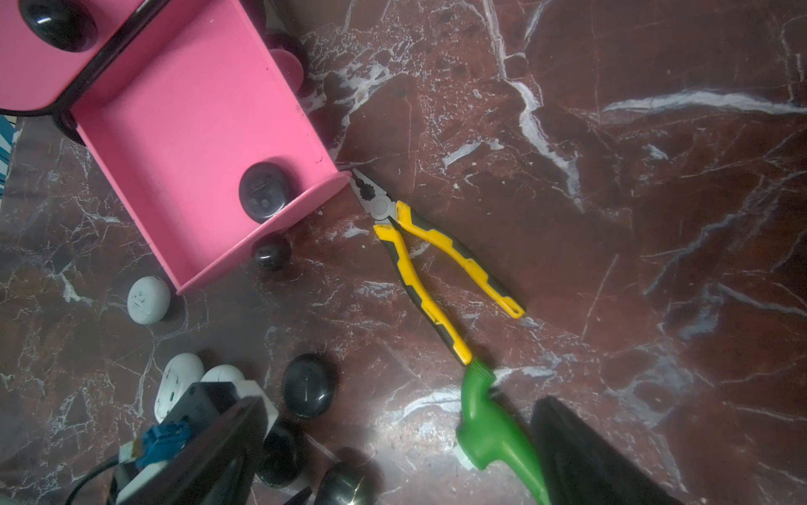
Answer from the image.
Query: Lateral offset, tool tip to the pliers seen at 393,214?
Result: left by 4 millimetres
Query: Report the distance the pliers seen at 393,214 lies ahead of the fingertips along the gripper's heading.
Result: 160 millimetres
